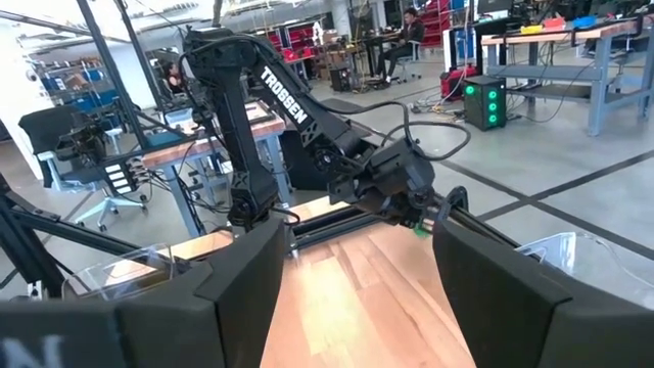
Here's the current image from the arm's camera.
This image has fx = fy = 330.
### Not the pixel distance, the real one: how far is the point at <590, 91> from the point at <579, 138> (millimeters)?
556 millimeters

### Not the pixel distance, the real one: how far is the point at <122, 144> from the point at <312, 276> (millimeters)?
1837 millimeters

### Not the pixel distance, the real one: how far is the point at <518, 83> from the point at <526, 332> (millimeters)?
4408 millimeters

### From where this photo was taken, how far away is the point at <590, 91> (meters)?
2.954 meters

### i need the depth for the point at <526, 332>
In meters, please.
0.063 meters

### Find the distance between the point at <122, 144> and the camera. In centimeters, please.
193.0 centimeters

